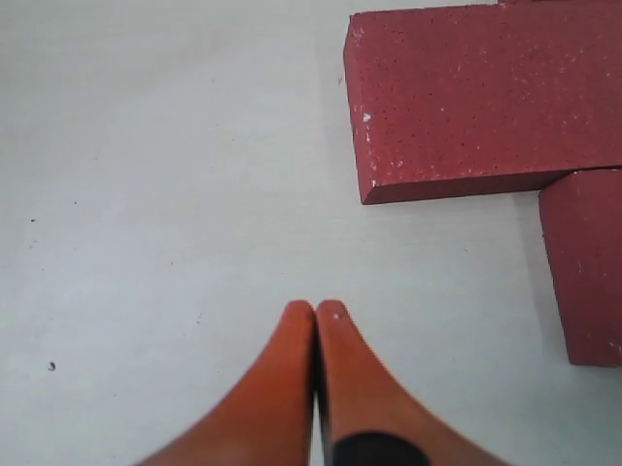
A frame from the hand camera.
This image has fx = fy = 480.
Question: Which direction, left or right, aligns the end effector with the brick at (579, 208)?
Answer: Right.

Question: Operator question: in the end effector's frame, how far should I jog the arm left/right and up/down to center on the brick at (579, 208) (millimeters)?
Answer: Right 165 mm / down 31 mm.

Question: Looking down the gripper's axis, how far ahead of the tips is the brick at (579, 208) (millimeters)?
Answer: About 179 mm.

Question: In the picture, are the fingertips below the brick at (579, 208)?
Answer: Yes.

